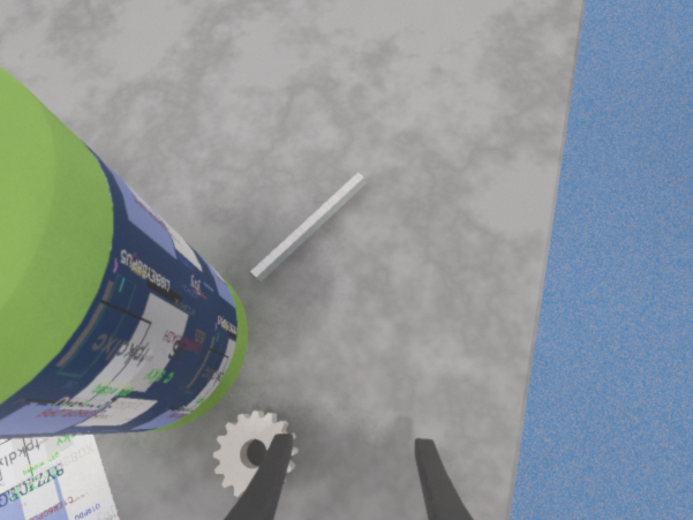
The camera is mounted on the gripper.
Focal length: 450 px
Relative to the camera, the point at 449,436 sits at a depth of 157 millimeters.
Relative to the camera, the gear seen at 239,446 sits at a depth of 151 millimeters.
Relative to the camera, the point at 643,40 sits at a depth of 1147 millimeters.
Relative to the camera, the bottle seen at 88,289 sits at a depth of 76 millimeters.
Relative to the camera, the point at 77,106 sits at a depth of 214 millimeters.
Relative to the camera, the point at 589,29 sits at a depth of 1168 millimeters.
